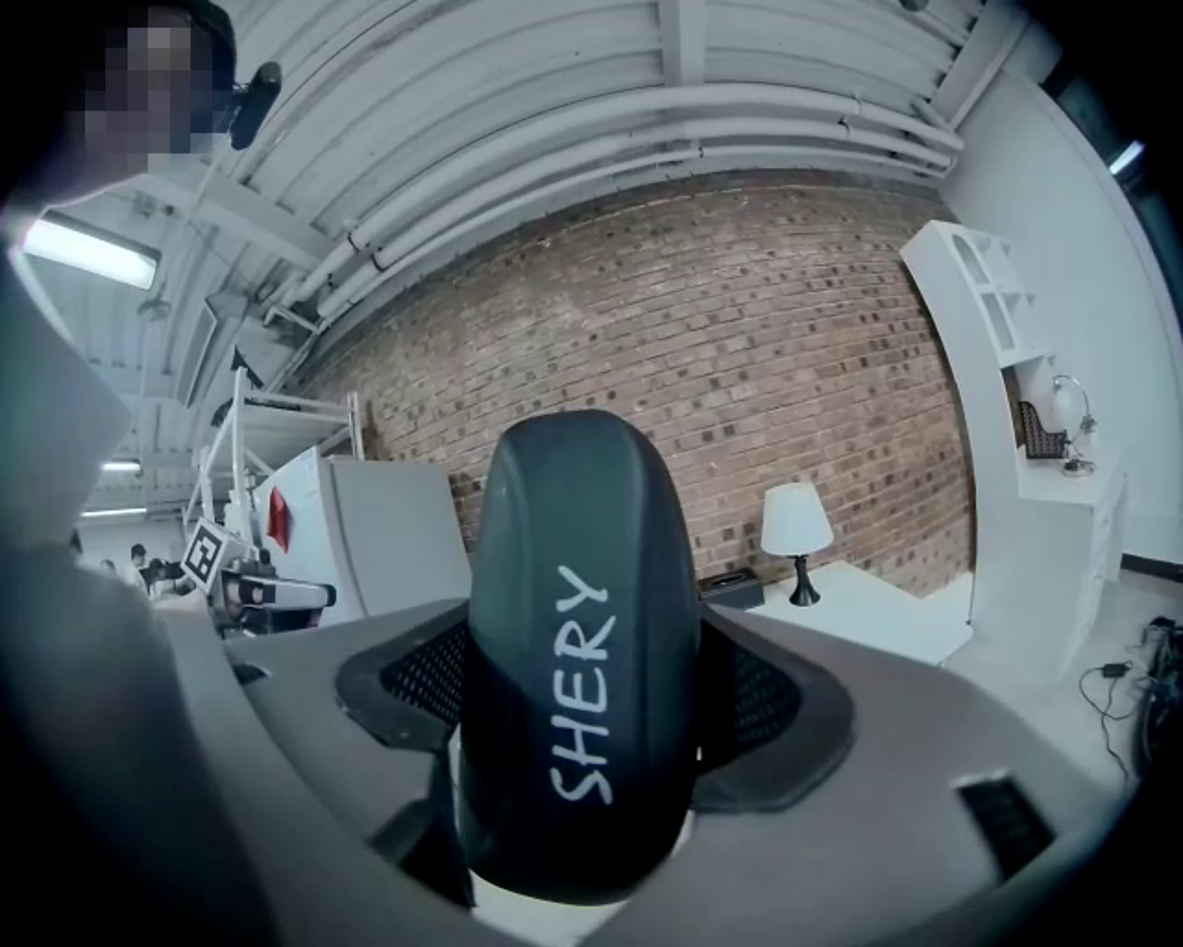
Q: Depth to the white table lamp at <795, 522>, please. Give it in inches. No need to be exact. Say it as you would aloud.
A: Twenty-seven inches.
